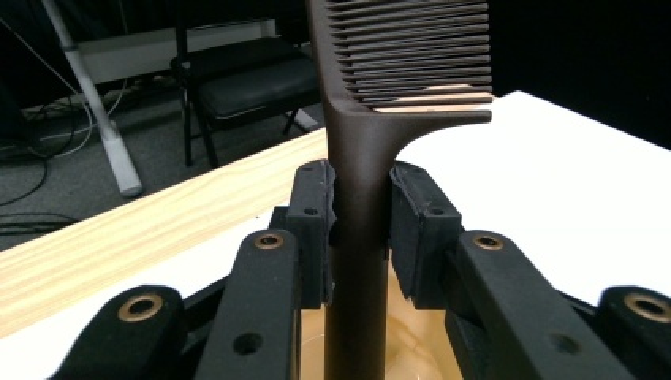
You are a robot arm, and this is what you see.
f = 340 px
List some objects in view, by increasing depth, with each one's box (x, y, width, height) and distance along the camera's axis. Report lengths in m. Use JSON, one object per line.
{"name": "beige plastic container", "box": [301, 269, 161, 111], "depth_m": 0.173}
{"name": "black folding chair", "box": [171, 0, 149, 168], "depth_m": 0.941}

